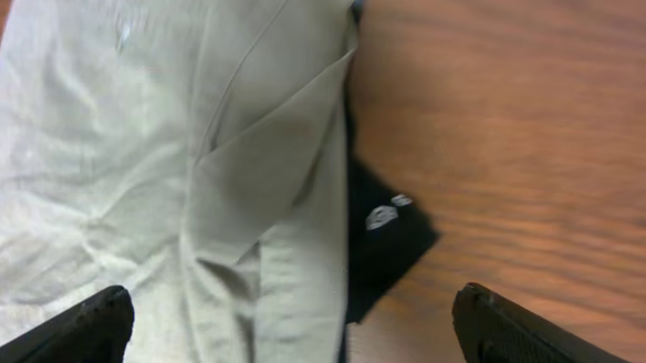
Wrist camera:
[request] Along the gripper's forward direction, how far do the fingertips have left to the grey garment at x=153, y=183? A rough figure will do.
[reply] The grey garment at x=153, y=183 is 13 centimeters ahead.
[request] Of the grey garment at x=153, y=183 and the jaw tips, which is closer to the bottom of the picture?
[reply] The jaw tips are nearer the bottom of the picture than the grey garment at x=153, y=183.
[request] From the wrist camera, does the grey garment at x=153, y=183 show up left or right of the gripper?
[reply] Left, I think.
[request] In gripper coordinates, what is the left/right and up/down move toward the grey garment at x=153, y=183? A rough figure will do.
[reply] It's 9 centimeters left and 3 centimeters down in the gripper's frame.
